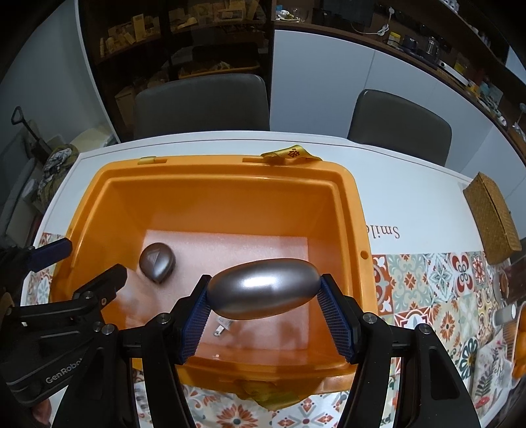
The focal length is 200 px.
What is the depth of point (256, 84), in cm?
40.4
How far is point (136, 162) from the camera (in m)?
0.184
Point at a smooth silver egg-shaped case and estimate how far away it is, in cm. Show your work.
Pixel: (260, 288)
Endpoints: (258, 260), (269, 316)
Apparent size = sqrt((269 - 258)**2 + (316 - 260)**2) = 57 px
Physical size ~ 2.9 cm
Distance from the camera = focal length * physical size / apparent size = 200 * 2.9 / 57 = 10.2 cm
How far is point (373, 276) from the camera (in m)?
0.131
